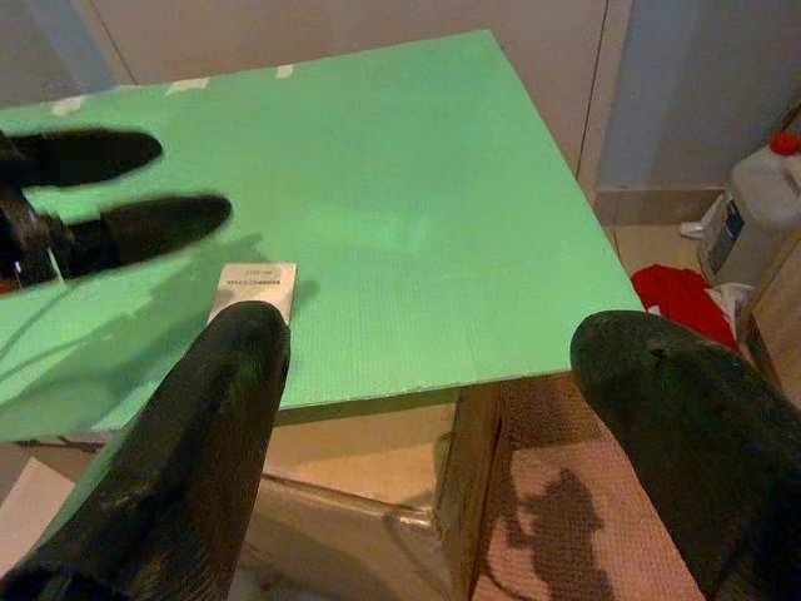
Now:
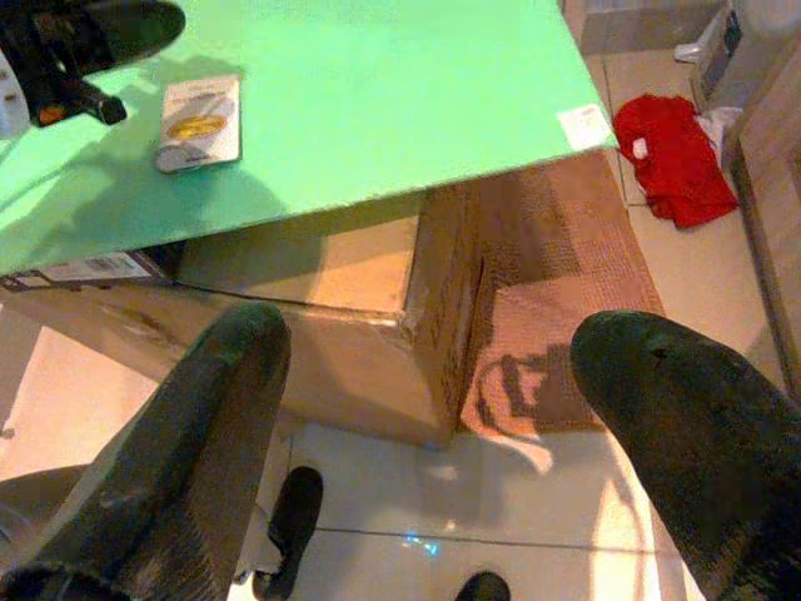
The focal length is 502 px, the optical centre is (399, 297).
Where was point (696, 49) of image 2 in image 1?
[700, 228]
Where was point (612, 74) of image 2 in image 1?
[622, 242]
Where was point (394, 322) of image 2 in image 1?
[428, 522]
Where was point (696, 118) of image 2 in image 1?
[707, 290]
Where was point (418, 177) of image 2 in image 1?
[463, 372]
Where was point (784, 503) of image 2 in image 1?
on the gripper
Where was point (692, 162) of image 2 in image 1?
[708, 332]
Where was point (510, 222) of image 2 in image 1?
[527, 379]
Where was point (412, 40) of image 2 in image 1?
[455, 236]
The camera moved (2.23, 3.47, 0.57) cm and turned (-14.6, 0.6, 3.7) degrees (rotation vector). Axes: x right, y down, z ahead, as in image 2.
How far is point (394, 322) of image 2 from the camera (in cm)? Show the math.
In image 1: (428, 522)
Lens distortion: small
Without the rotation = (428, 522) rotated by (14.6, -0.6, -3.7) degrees = (430, 379)
Parallax in y = 379 - 322 = 57 px
Pixels from centre = 379 - 297 = 82 px
Depth = (focal length * move down - pixels from centre * move ahead) / parallax = (502 * 3.47 - 82 * 0.57) / 57 = (1741.94 - 46.74) / 57 = 1695.2 / 57 = 29.7 cm
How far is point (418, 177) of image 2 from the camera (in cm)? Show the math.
In image 1: (463, 372)
Lens distortion: small
Without the rotation = (463, 372) rotated by (14.6, -0.6, -3.7) degrees = (458, 239)
Parallax in y = 239 - 177 = 62 px
Pixels from centre = 239 - 297 = -58 px
Depth = (focal length * move down - pixels from centre * move ahead) / parallax = (502 * 3.47 - (-58) * 0.57) / 62 = (1741.94 - (-33.06)) / 62 = 1775 / 62 = 28.6 cm
